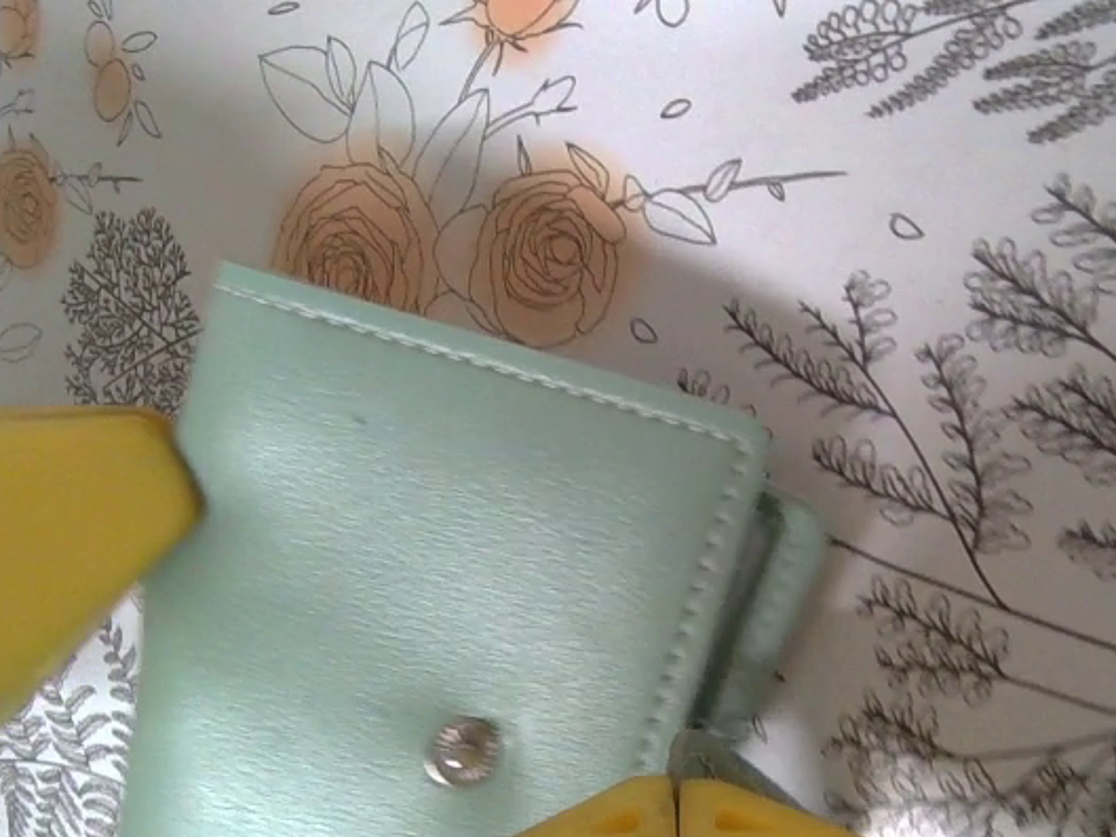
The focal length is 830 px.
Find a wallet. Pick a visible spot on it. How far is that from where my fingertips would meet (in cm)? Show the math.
Where the fingertips would meet: pixel (677, 819), depth ~ 9.3 cm
Wallet: pixel (479, 568), depth ~ 10.0 cm
Ahead = object depth - fingertip depth = 10.0 - 9.3 = 0.7 cm
Right of the fingertips ~ -2.4 cm
Down from the fingertips ~ -2.8 cm
Distance = sqrt(ahead**2 + right**2 + down**2) = sqrt(0.7**2 + (-2.4)**2 + (-2.8)**2) = 3.8 cm
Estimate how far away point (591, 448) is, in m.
0.10
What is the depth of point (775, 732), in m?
0.11
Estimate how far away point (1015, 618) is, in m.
0.10
